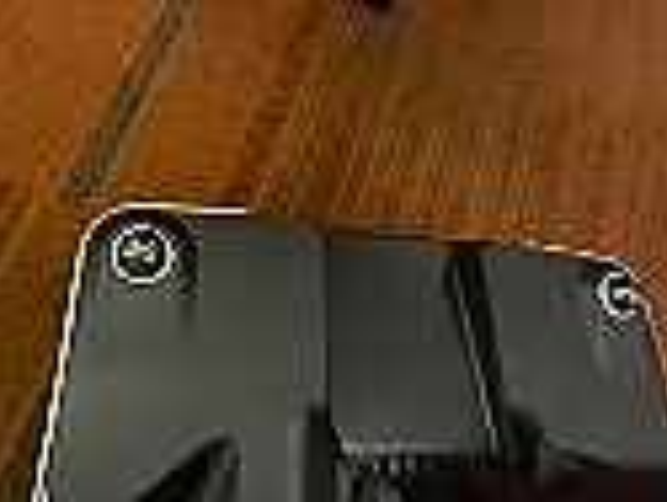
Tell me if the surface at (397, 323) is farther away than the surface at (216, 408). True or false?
true
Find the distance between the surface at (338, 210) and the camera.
approx. 83.4 cm
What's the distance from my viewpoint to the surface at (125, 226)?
approx. 43.1 cm
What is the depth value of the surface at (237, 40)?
approx. 84.8 cm
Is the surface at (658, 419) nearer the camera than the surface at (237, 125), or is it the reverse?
the surface at (658, 419)
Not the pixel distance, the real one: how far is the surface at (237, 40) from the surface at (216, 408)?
approx. 67.2 cm
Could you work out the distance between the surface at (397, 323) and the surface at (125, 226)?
approx. 28.0 cm
